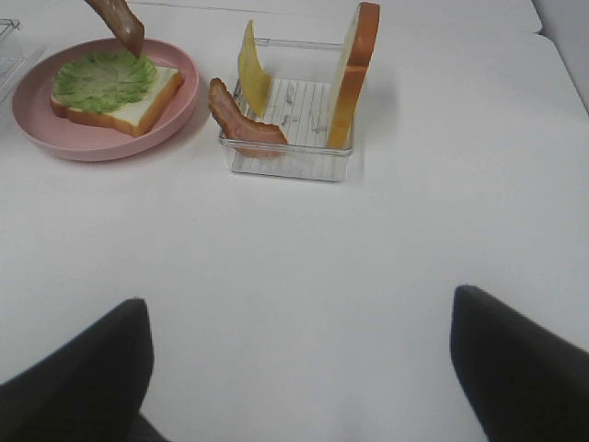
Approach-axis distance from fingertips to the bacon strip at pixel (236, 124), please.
About 14.4 inches.
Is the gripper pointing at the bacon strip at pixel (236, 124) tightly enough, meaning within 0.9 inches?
no
